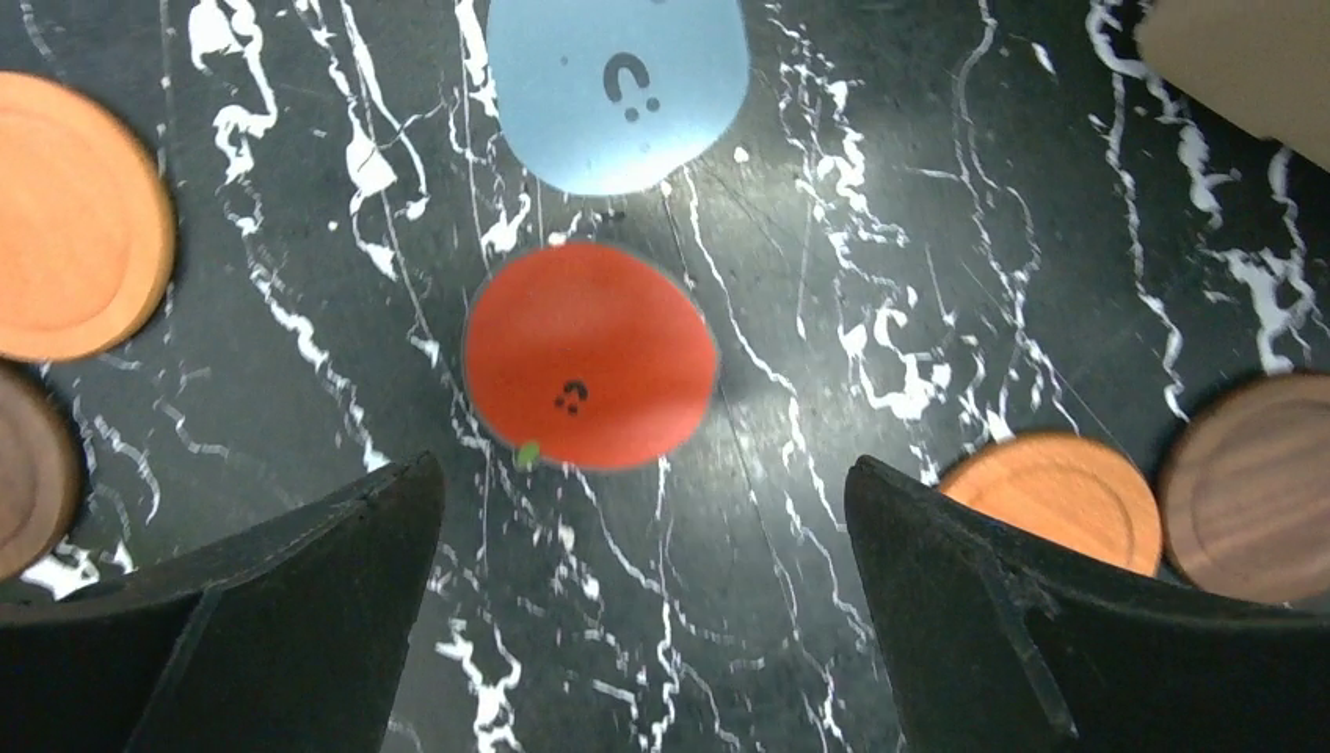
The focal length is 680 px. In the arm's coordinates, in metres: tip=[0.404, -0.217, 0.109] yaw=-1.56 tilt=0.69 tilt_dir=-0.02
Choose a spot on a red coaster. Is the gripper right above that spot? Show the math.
Red coaster: at (588, 349)
Spot straight below the gripper: (638, 387)
Error right in the image ≈ -0.017 m
Error up in the image ≈ 0.014 m
Image right, in the arm's axes = (cos(yaw), sin(yaw)) = (cos(-1.56), sin(-1.56)) = (0.011, -1.000)
Image up, in the arm's axes = (-sin(yaw), cos(yaw)) = (1.000, 0.011)
Move = error right × image right + error up × image up = -0.017 × (0.011, -1.000) + 0.014 × (1.000, 0.011) = (0.014, 0.017) m
New position = tip + move = (0.404, -0.217) + (0.014, 0.017) = (0.418, -0.200) m
Distance to move = √(0.014² + 0.017²) = 0.022 m
Lined up (within 0.02 m)? 0.022 ≥ 0.02, so no
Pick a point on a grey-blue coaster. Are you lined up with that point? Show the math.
Grey-blue coaster: at (621, 71)
Spot straight below the gripper: (638, 387)
Error right in the image ≈ -0.005 m
Error up in the image ≈ 0.103 m
Image right, in the arm's axes = (cos(yaw), sin(yaw)) = (cos(-1.56), sin(-1.56)) = (0.011, -1.000)
Image up, in the arm's axes = (-sin(yaw), cos(yaw)) = (1.000, 0.011)
Move = error right × image right + error up × image up = -0.005 × (0.011, -1.000) + 0.103 × (1.000, 0.011) = (0.103, 0.006) m
New position = tip + move = (0.404, -0.217) + (0.103, 0.006) = (0.507, -0.211) m
Distance to move = √(0.103² + 0.006²) = 0.103 m
Lined up (within 0.02 m)? 0.103 ≥ 0.02, so no
